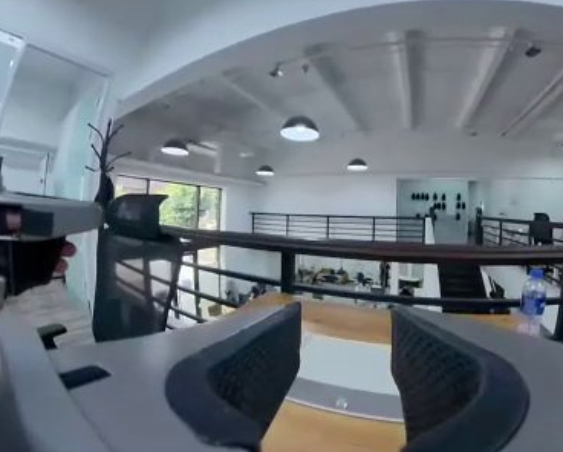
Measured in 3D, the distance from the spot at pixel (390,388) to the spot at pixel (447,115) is 6.21 m.
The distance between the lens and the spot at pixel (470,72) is 2.60 m.
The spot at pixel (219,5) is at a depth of 1.42 m.
